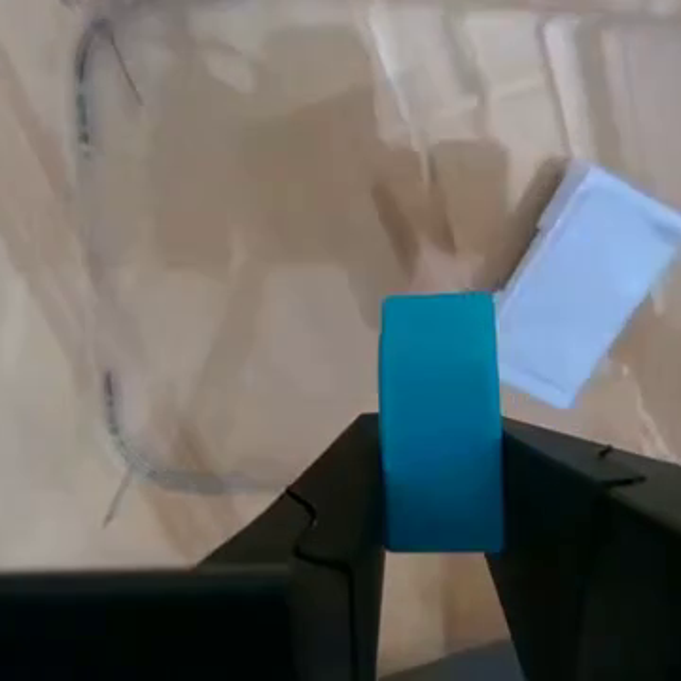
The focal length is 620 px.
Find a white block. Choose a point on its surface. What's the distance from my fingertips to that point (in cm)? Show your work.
Where the fingertips would meet: pixel (435, 444), depth ≈ 10.9 cm
White block: pixel (591, 282), depth ≈ 16.7 cm
Forward = object depth - fingertip depth = 16.7 - 10.9 = 5.8 cm
Right of the fingertips ≈ 4.8 cm
Down from the fingertips ≈ -3.4 cm
Total distance = sqrt(forward^2 + right^2 + down^2) = sqrt(5.8^2 + 4.8^2 + (-3.4)^2) = 8.3 cm
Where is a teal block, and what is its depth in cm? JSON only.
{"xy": [439, 405], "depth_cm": 8.5}
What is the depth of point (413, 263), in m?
0.18
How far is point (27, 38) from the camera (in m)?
0.15
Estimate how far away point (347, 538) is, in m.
0.06
